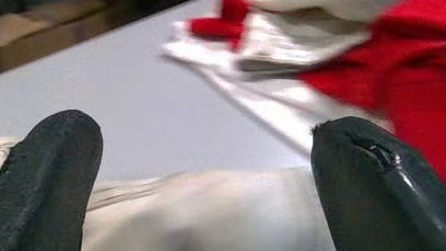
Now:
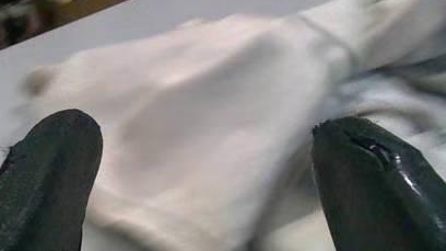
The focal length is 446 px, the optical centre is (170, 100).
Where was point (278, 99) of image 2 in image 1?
out of view
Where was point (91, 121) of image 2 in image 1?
on the gripper
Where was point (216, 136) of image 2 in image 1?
out of view
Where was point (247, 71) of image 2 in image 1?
out of view
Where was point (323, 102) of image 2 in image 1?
out of view
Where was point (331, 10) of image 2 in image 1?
out of view
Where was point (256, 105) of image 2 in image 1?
out of view
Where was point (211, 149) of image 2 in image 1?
out of view
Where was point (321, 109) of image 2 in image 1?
out of view
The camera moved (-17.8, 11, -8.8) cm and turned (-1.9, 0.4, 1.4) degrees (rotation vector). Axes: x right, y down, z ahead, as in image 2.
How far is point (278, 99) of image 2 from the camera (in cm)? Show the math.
In image 1: out of view, so can't triangulate
Depth ≈ 24.0 cm
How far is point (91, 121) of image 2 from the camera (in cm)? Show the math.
In image 1: it moves with the camera, so can't triangulate
Depth ≈ 10.2 cm
